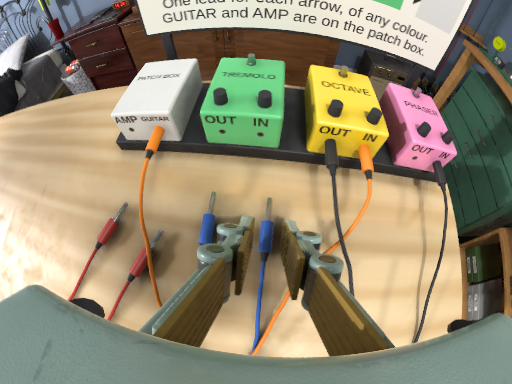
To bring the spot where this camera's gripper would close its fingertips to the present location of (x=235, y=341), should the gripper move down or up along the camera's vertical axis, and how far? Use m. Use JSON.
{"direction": "down", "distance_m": 0.111}

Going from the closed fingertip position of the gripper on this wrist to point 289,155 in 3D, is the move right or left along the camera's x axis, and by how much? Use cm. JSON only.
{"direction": "right", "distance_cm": 3.1}

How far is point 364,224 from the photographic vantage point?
9.75 inches

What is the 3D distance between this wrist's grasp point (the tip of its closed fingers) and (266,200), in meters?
0.074

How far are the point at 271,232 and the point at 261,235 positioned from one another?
1.1 centimetres

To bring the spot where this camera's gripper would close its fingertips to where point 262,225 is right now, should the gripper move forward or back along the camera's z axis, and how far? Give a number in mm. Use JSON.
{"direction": "forward", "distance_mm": 41}

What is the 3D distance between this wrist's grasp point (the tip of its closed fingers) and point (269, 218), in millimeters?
49

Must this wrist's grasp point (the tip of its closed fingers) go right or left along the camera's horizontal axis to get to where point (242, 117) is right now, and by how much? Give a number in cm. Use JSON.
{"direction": "left", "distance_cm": 2.5}

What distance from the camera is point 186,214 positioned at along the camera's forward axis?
252mm

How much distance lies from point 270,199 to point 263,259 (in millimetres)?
69

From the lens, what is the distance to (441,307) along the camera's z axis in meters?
0.194

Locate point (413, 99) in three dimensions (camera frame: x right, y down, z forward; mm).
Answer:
(232, -136, 245)

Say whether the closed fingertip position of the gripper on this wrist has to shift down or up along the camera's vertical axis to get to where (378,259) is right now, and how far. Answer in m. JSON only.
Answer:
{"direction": "down", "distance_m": 0.037}

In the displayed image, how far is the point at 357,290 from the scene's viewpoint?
0.214 meters

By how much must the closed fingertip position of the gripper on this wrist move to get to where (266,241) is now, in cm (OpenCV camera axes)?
(0.0, 0.7, 3.1)

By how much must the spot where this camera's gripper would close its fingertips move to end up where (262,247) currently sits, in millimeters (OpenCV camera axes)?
(-4, 13, 29)

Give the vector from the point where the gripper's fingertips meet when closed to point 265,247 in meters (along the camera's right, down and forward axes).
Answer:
(-0.001, 0.013, 0.028)

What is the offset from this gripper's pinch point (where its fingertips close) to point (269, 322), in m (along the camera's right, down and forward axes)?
(0.003, 0.092, 0.007)

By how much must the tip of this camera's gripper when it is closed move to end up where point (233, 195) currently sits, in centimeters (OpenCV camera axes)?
(-3.8, -4.0, 6.8)
